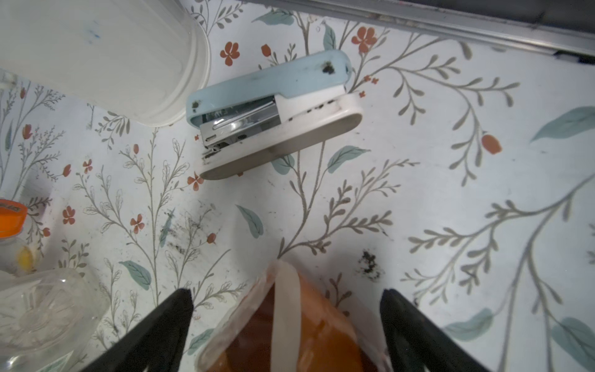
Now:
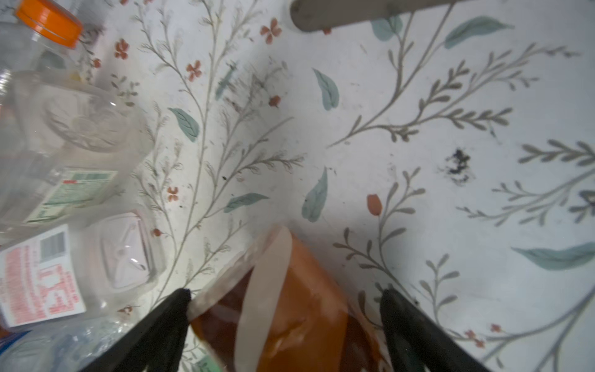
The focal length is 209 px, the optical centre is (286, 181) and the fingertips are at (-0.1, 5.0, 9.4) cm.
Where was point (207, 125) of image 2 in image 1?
[157, 271]
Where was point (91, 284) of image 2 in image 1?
out of view
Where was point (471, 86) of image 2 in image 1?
[357, 198]
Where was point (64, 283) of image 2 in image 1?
out of view
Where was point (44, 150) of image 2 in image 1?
out of view
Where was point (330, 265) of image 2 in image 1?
out of view
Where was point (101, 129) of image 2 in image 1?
[52, 313]
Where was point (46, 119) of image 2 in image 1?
out of view
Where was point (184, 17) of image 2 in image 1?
[122, 179]
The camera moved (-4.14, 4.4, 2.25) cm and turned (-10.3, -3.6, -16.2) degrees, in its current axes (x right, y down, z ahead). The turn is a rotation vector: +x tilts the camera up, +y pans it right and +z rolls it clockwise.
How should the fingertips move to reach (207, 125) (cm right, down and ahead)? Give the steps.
Match in image 1: (157, 271)
Lens distortion: small, but non-square pixels can throw off triangulation
Depth by eye ≈ 15.0 cm
Right of the camera ≈ -5.7 cm
Down from the camera ≈ -3.7 cm
From the fingertips = (right, down, depth) - fingertips = (-5.7, -3.7, 15.0) - (-0.1, 5.0, 9.4) = (-5.6, -8.7, 5.6) cm
Between the fingers? no
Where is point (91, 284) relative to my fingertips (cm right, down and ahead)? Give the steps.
Match in image 1: out of view, so can't triangulate
Depth by eye ≈ 12.5 cm
Right of the camera ≈ -11.7 cm
Down from the camera ≈ 5.8 cm
From the fingertips = (right, down, depth) - fingertips = (-11.7, 5.8, 12.5) - (-0.1, 5.0, 9.4) = (-11.6, 0.8, 3.1) cm
Between the fingers? no
